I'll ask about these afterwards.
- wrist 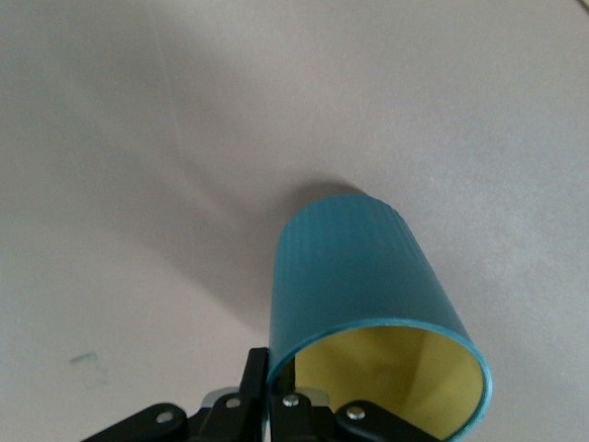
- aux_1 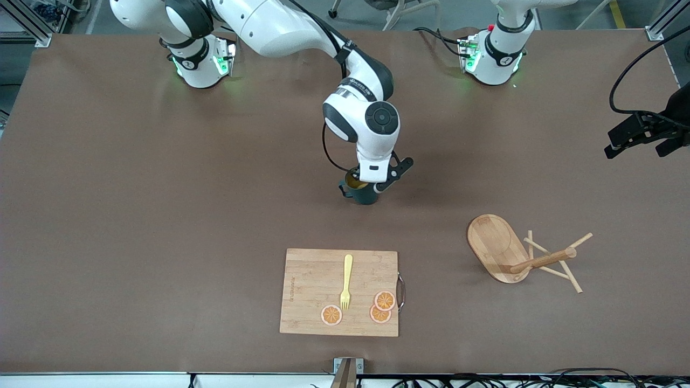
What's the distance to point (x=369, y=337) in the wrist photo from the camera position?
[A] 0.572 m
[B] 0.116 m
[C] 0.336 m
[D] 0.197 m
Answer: [D]
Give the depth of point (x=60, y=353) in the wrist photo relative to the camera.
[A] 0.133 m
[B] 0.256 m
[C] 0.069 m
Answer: [B]
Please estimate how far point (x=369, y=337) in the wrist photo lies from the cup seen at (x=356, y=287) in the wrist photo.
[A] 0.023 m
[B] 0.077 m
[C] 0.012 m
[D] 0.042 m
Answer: [B]
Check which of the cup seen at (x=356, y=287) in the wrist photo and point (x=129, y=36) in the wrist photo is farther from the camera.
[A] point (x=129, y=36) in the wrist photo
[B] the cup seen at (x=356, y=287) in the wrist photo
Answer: [A]
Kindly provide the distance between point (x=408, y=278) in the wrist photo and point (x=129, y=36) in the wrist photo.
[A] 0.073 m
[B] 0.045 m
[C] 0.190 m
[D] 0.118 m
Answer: [C]
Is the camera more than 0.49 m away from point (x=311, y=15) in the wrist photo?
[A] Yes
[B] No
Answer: [B]
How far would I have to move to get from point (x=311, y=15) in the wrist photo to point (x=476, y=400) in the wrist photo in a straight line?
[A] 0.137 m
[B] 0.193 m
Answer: [B]
